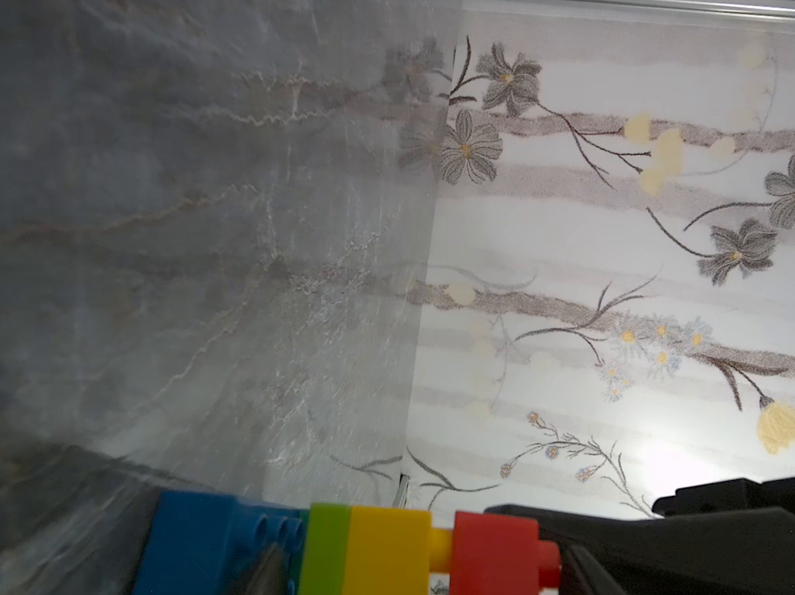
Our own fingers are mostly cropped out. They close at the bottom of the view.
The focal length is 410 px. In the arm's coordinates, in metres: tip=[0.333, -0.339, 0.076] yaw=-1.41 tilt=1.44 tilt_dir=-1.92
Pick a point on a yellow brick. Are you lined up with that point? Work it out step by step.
Yellow brick: pixel (383, 594)
Spot straight below the gripper: (391, 564)
Offset right in the picture: about -0.007 m
Offset up in the picture: about 0.002 m
Picture right, in the arm's axes = (cos(yaw), sin(yaw)) = (cos(-1.41), sin(-1.41)) = (0.160, -0.987)
Picture up, in the arm's axes = (-sin(yaw), cos(yaw)) = (0.987, 0.160)
Move = offset right * picture right + offset up * picture up = -0.007 * (0.160, -0.987) + 0.002 * (0.987, 0.160) = (0.001, 0.007) m
Goal = tip + move = (0.333, -0.339) + (0.001, 0.007) = (0.334, -0.332) m
Distance to move = sqrt(0.001^2 + 0.007^2) = 0.007 m
Lined up (within 0.02 m)? 0.007 < 0.02, so yes
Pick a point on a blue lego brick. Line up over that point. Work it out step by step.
Blue lego brick: pixel (211, 532)
Spot straight below the gripper: (391, 564)
Offset right in the picture: about 0.000 m
Offset up in the picture: about 0.004 m
Picture right, in the arm's axes = (cos(yaw), sin(yaw)) = (cos(-1.41), sin(-1.41)) = (0.160, -0.987)
Picture up, in the arm's axes = (-sin(yaw), cos(yaw)) = (0.987, 0.160)
Move = offset right * picture right + offset up * picture up = 0.000 * (0.160, -0.987) + 0.004 * (0.987, 0.160) = (0.004, 0.001) m
Goal = tip + move = (0.333, -0.339) + (0.004, 0.001) = (0.337, -0.338) m
Distance to move = sqrt(0.004^2 + 0.001^2) = 0.004 m
Lined up already (within 0.02 m)? 0.004 < 0.02, so yes
